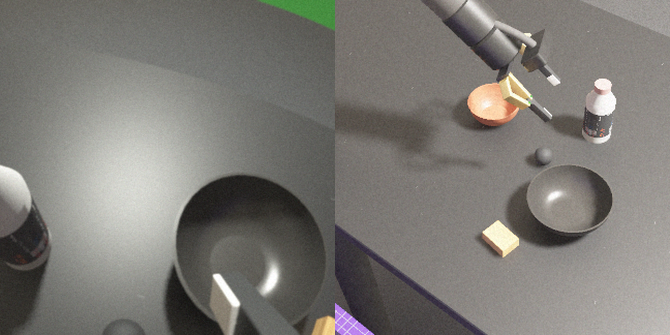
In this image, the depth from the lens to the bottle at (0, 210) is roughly 154 millimetres.
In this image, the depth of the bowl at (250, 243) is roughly 269 millimetres.
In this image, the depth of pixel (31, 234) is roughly 190 millimetres.
